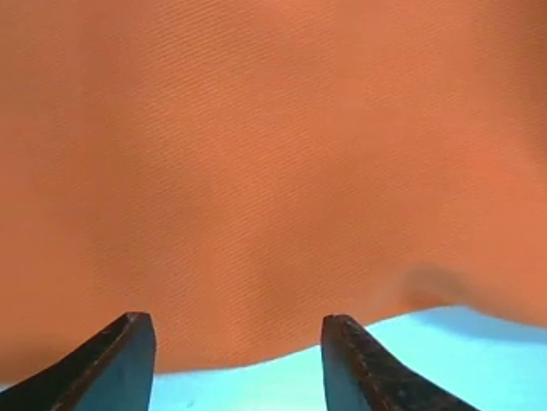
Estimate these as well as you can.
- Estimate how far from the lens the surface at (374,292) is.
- 8.6 inches
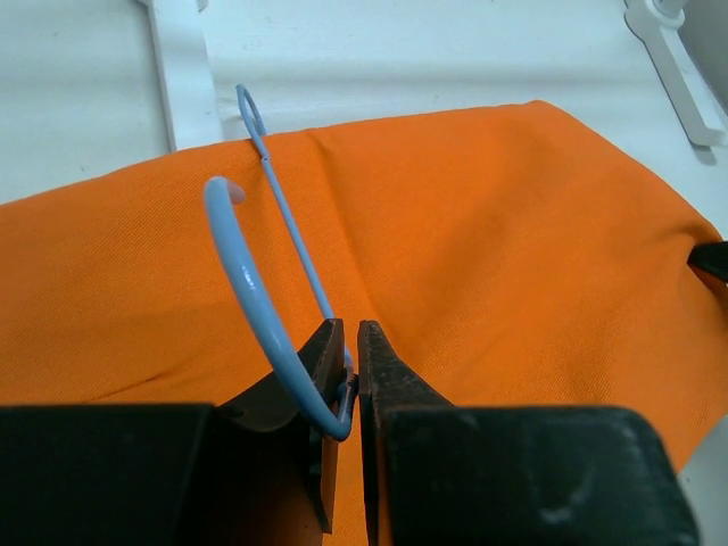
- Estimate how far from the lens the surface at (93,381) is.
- 7.7 inches
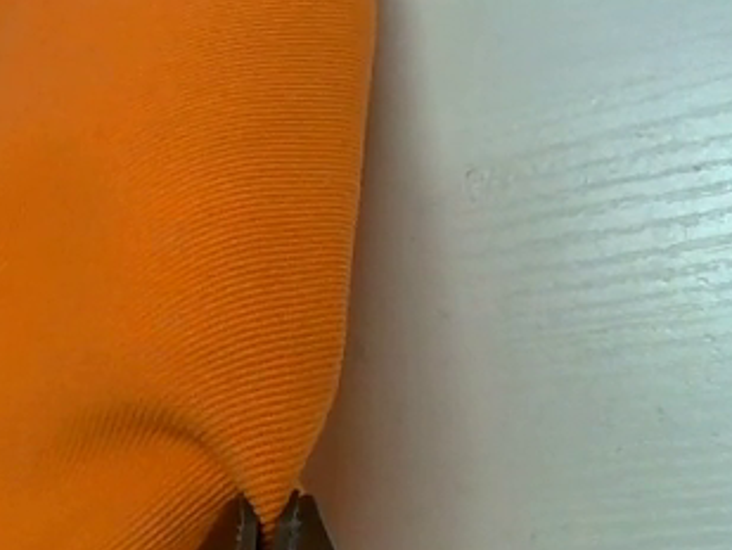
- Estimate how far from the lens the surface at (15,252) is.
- 7.3 inches
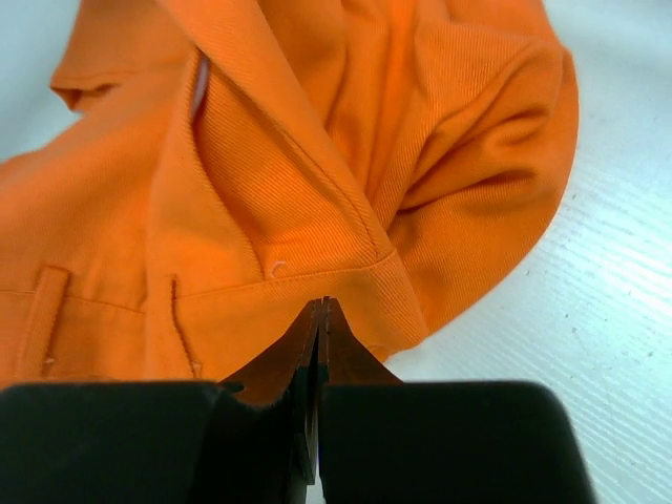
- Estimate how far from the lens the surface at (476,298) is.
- 8.1 inches
